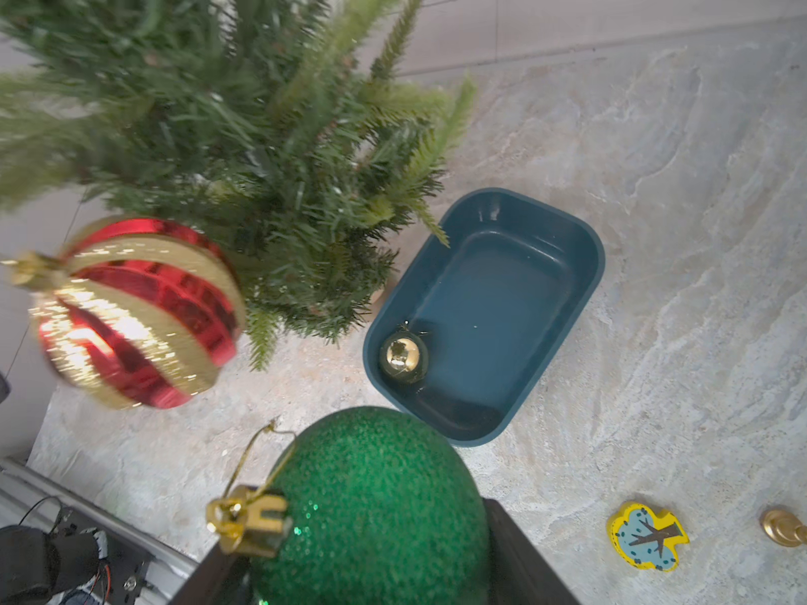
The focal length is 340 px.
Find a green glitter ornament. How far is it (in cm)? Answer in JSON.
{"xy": [387, 540], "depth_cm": 6.4}
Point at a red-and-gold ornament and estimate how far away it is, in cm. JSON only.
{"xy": [138, 311], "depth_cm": 11.4}
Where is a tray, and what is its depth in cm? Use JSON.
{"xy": [491, 297], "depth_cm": 40.6}
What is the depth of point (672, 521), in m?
0.300
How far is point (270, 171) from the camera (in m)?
0.197
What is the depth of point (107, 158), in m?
0.151
